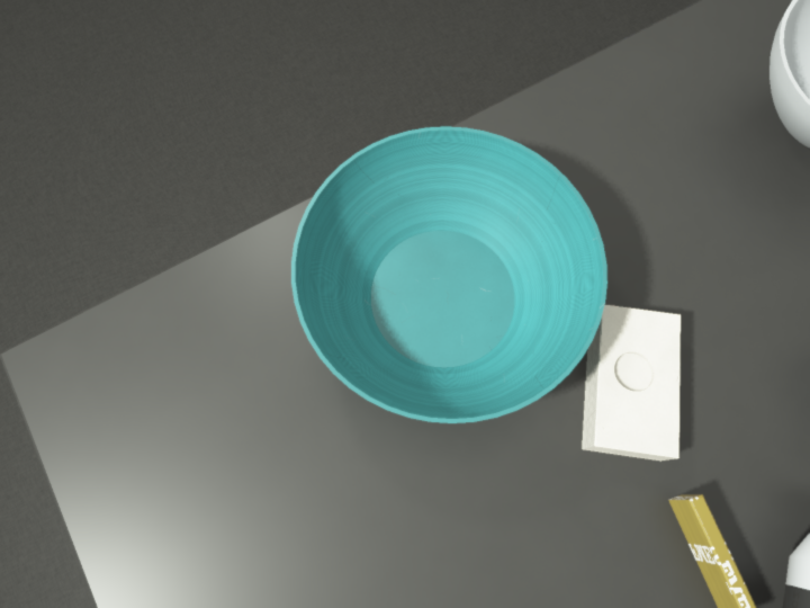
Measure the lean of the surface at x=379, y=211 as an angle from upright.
38 degrees
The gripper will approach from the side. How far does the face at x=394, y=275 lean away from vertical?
90 degrees
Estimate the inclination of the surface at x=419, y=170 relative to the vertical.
33 degrees
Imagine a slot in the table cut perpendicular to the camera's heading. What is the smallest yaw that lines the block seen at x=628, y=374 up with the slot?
82 degrees
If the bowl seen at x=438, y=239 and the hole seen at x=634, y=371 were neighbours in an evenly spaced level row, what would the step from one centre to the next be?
10 cm
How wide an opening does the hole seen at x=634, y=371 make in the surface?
2 cm
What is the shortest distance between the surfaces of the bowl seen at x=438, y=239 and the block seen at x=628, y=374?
2 cm
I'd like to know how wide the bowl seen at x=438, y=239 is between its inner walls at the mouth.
14 cm
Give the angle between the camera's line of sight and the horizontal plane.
73 degrees
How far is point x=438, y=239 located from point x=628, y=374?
12 cm
